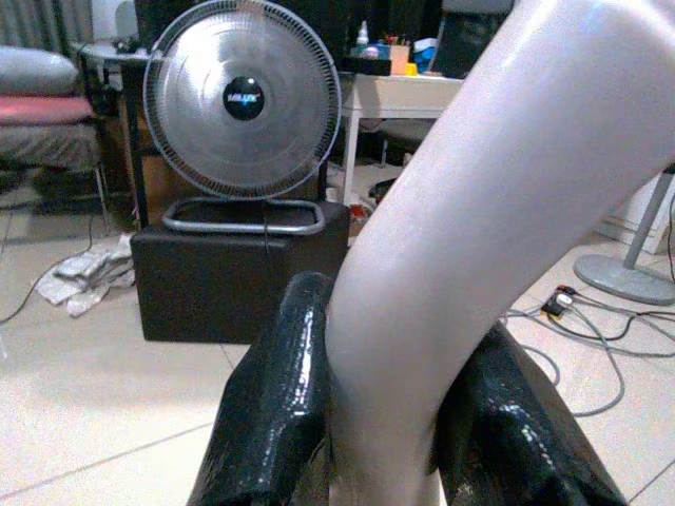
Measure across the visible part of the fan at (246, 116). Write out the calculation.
Physical size ≈ 41.4 cm
Opposite edges: (146, 114), (339, 118)
Apparent size = √((339 − 146)² + (118 − 114)²) = 193 px
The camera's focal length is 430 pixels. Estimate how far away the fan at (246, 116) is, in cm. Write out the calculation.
Distance from the camera = focal length × physical size / apparent size = 430 × 41.4 / 193 = 92.2 cm
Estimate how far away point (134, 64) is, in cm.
91.0
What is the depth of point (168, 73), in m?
0.886
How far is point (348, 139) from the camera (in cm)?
123.2
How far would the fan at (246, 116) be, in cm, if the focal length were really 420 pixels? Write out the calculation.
Distance from the camera = focal length × physical size / apparent size = 420 × 41.4 / 193 = 90.1 cm
